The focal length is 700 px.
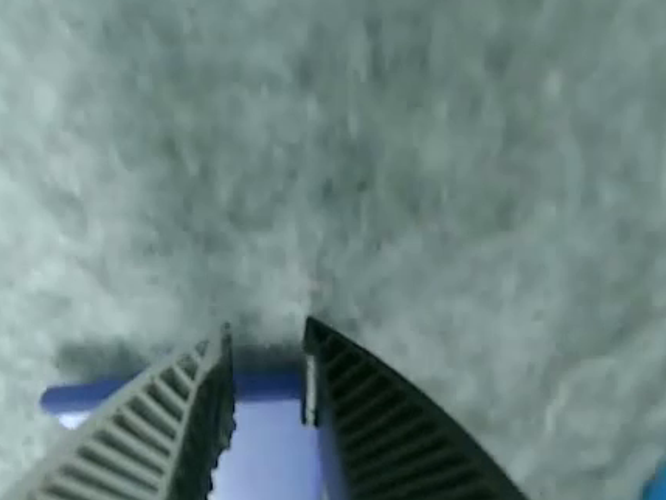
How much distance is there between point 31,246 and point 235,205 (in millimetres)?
32

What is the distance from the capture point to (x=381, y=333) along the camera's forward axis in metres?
0.12

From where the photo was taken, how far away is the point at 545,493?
13.8 cm

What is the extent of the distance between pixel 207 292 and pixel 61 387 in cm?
3.1

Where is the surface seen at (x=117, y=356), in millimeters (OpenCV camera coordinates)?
(-36, 18, 115)

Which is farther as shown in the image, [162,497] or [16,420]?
[16,420]

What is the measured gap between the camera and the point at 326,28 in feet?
0.32

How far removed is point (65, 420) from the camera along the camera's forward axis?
11.3 centimetres

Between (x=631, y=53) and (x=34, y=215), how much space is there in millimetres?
90

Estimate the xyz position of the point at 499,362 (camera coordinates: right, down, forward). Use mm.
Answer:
(28, 19, 121)

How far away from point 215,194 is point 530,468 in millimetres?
78

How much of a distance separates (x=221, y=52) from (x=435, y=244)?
0.04 m

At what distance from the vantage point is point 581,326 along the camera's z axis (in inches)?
4.70

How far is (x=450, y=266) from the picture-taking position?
0.369 ft

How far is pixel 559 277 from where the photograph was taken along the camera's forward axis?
0.12 m

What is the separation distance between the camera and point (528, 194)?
0.359 ft

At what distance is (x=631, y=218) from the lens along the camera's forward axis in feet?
0.37

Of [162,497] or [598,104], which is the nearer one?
[162,497]

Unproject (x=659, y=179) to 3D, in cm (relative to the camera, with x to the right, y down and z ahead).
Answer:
(5.0, -1.1, 11.1)

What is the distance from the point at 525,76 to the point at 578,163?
0.64 inches
